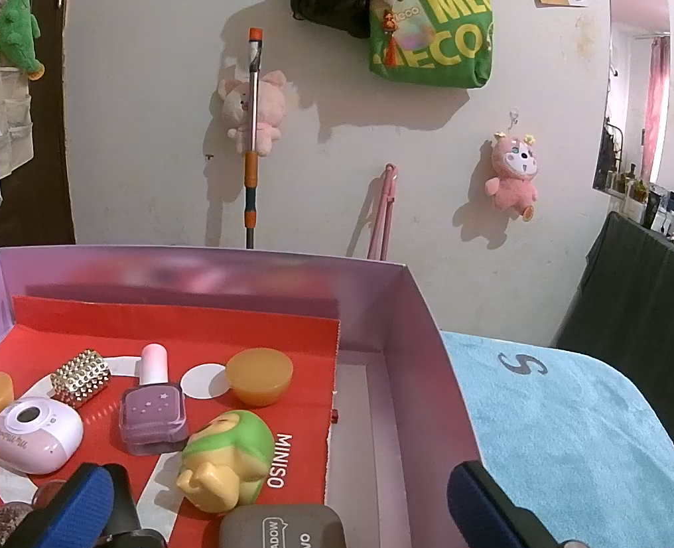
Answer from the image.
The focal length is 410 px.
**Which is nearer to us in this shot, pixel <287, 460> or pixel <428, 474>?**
pixel <428, 474>

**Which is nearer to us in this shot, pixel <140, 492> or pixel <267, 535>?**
pixel <267, 535>

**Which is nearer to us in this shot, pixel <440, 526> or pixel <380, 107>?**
pixel <440, 526>

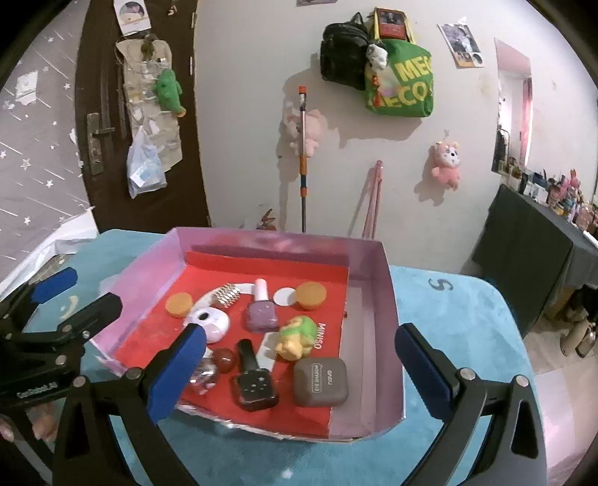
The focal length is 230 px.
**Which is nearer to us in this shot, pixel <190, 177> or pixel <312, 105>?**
pixel <312, 105>

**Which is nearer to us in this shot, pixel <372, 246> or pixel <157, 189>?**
pixel <372, 246>

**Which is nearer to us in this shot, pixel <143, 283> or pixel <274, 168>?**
pixel <143, 283>

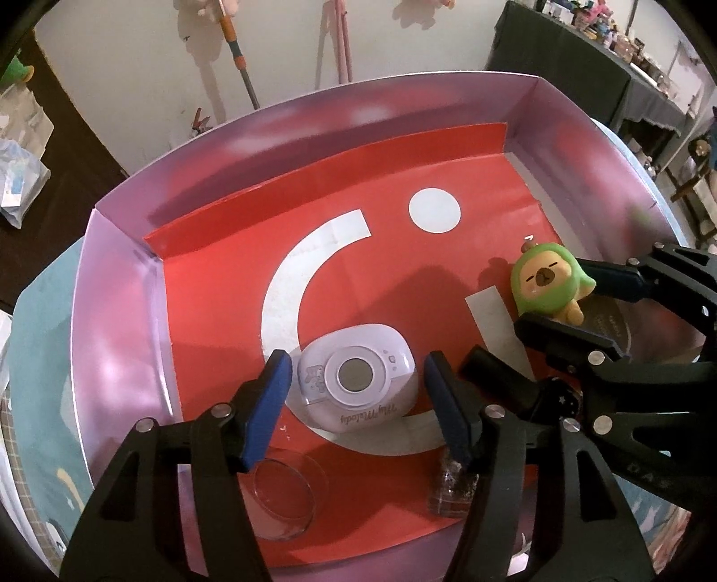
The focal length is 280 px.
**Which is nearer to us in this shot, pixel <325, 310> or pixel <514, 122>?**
pixel <325, 310>

